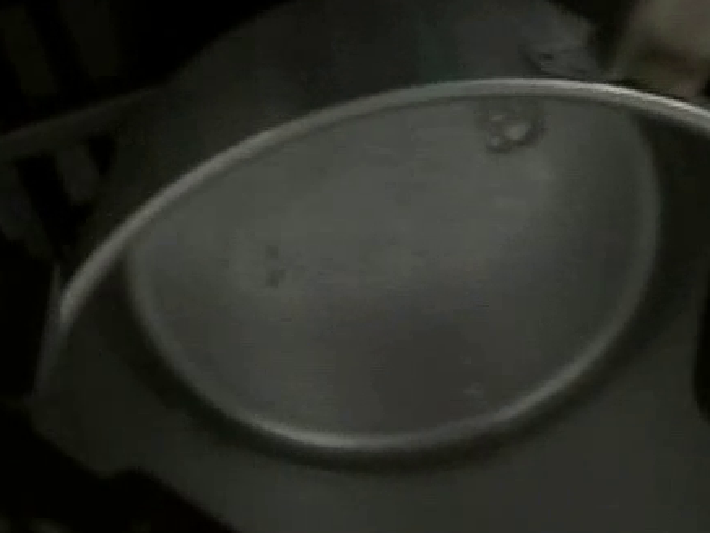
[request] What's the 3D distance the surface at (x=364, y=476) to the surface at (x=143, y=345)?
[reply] 7.9 cm
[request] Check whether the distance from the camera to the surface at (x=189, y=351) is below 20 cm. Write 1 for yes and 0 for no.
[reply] 0
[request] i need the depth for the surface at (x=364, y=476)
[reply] 37.3 cm
